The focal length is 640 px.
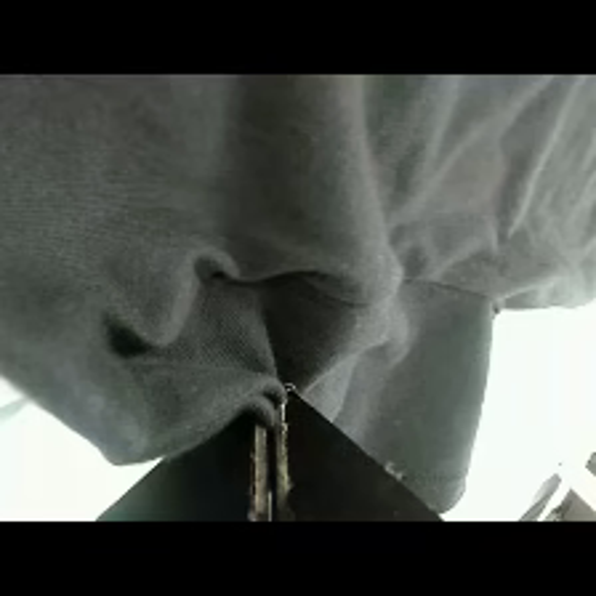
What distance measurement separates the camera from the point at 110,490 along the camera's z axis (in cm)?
17.1

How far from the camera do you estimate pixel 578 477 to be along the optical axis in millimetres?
527

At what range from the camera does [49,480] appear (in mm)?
155

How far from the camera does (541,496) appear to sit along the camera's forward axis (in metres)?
0.547

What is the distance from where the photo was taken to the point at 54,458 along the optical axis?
152mm

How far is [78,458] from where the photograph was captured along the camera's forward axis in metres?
0.157

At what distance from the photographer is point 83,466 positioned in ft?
0.525

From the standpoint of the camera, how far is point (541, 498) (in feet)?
1.809

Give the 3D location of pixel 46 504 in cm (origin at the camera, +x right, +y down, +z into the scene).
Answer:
(-5.7, 4.9, 15.9)

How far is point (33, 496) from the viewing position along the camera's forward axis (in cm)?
15.4
